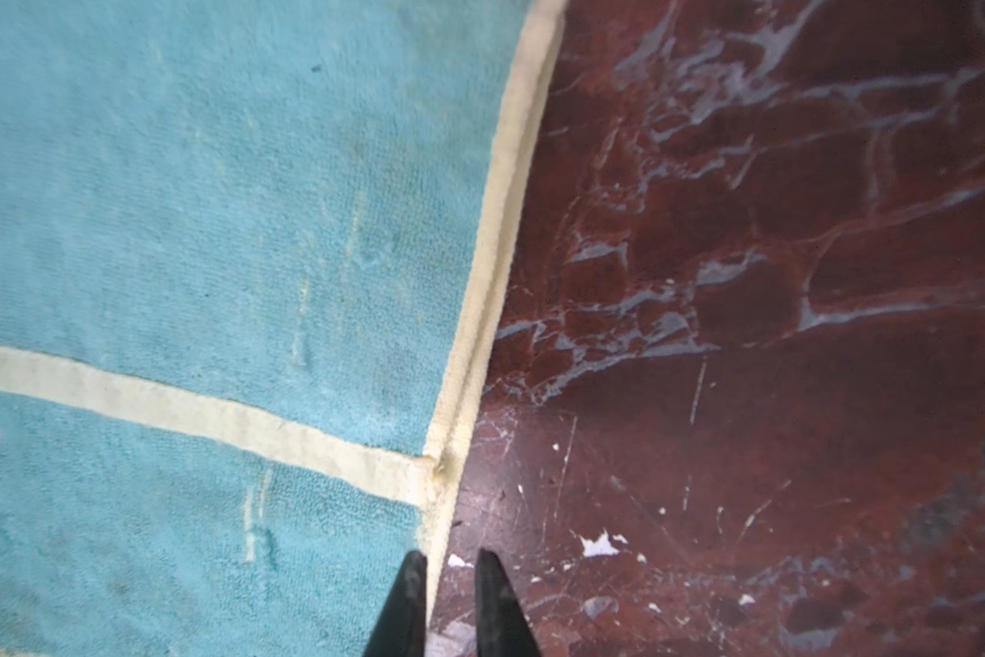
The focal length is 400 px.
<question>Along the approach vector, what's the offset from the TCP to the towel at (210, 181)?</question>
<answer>2.4 inches.</answer>
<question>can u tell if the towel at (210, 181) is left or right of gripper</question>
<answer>Left.</answer>
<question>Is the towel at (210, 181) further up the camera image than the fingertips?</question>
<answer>Yes.</answer>
